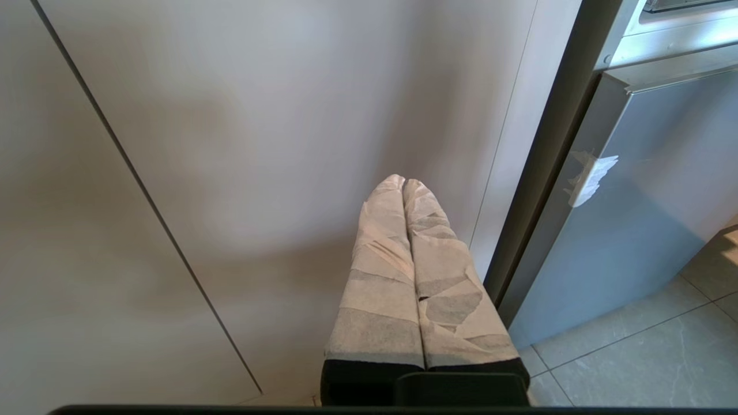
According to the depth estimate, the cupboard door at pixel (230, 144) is thirty-seven centimetres from the camera.
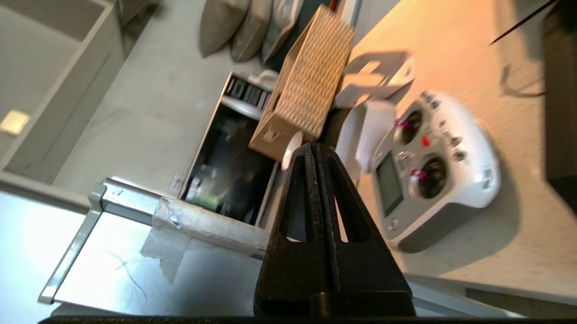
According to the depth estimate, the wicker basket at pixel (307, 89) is seventy-seven centimetres from the camera.
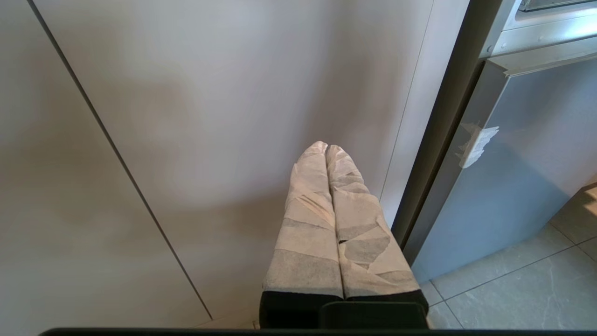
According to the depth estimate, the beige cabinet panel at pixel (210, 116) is thirty-nine centimetres from the camera.
